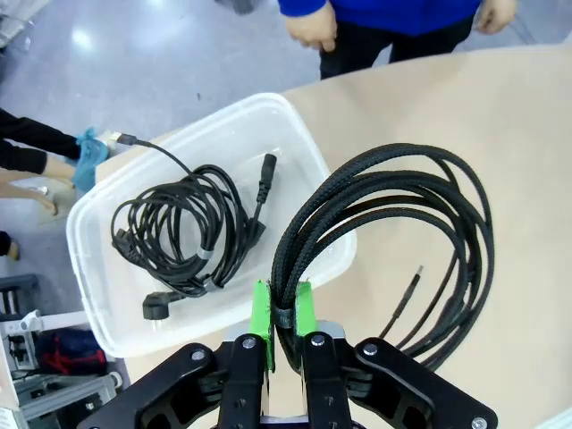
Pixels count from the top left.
Prompt: Checking: how far is the point at column 148, row 55 from my camera right now? (in metres)
Response: 1.64m.

Prompt: What is the true 3D distance from the point at column 156, row 309 to the point at column 148, row 55? (in metres)
Response: 1.78m.

Prompt: Which is the more distant of the point at column 147, row 26 and the point at column 219, row 173?
Response: The point at column 147, row 26.

Prompt: What's nearer the camera in this picture, the point at column 195, row 68 or the point at column 156, row 309?
Response: The point at column 156, row 309.

Prompt: Depth to the point at column 137, row 315, please. (in metres)
Response: 0.45m.

Prompt: How much distance lies between the point at column 137, row 315 and the point at column 238, row 72, point to point? (in metres)
Response: 1.35m.

Prompt: If I'm looking through this camera, how far away is the point at column 238, row 72? (in metres)
Response: 1.48m.

